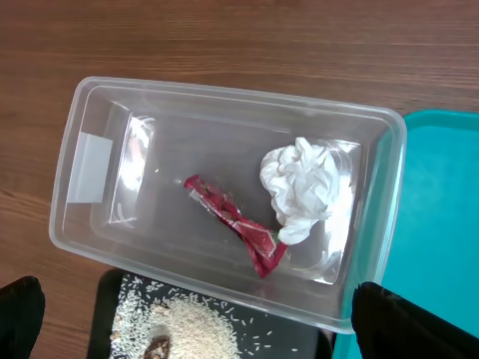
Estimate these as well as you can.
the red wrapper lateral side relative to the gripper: right
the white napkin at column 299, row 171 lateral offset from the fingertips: right by 3.9 inches
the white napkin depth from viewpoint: 12.7 inches
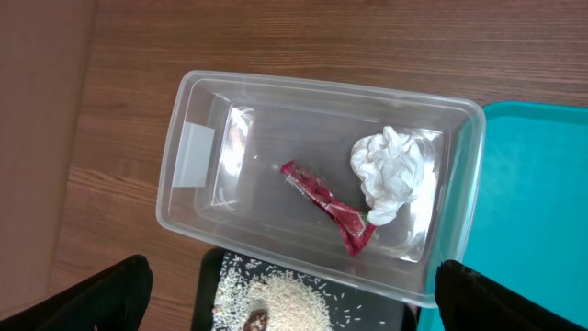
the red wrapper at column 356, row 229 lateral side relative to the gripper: right
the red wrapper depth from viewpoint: 13.9 inches
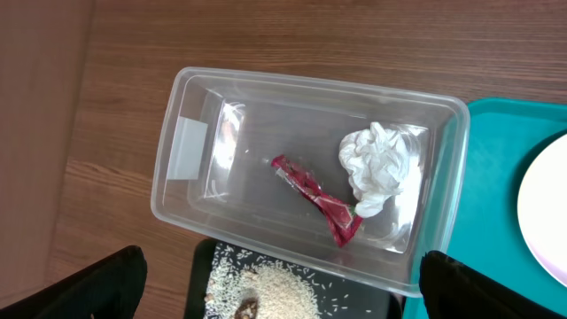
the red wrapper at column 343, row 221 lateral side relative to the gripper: right
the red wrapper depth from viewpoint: 13.9 inches
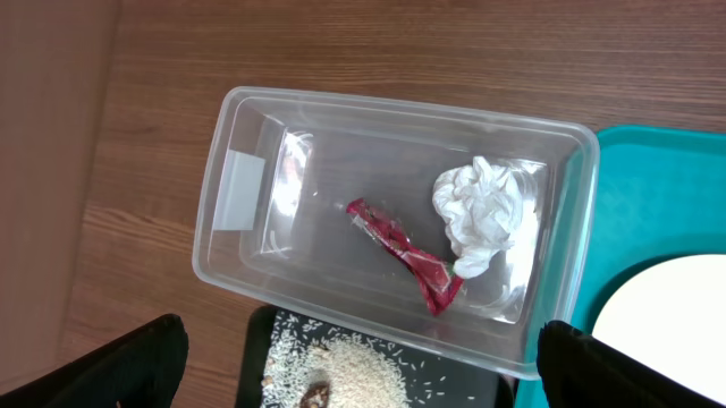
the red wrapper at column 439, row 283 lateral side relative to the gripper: right
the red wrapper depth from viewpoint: 13.9 inches
